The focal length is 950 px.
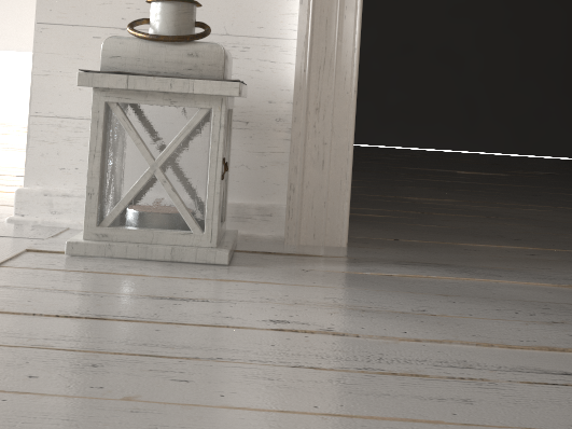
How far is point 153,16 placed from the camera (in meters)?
1.76

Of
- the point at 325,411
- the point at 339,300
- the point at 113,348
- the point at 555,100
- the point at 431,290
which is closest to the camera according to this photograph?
the point at 325,411

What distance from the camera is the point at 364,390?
101 centimetres

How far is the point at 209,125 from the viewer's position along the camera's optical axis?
5.62 feet

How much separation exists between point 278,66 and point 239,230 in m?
0.35

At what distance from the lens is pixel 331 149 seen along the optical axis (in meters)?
1.98

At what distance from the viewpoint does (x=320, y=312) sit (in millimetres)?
1351

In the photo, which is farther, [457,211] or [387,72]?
[387,72]

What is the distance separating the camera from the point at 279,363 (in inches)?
43.1

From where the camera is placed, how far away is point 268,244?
6.50 feet

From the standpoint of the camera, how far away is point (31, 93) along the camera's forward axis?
2015mm

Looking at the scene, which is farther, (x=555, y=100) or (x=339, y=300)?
(x=555, y=100)

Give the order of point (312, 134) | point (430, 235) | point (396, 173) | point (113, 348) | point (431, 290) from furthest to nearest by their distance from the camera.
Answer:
point (396, 173), point (430, 235), point (312, 134), point (431, 290), point (113, 348)

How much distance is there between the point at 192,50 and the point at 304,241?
0.51 metres

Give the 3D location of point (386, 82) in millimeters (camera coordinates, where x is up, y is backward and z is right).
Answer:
(1104, -7934, 843)

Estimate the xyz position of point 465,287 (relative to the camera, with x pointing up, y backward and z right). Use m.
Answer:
(-0.12, -1.64, 0.30)

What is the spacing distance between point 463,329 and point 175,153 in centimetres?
65

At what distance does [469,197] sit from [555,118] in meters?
4.85

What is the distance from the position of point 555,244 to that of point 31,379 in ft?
5.16

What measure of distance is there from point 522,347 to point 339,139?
83 cm

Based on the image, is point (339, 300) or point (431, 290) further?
point (431, 290)

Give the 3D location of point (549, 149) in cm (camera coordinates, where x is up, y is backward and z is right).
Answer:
(54, -797, 221)

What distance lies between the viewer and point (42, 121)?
202 centimetres
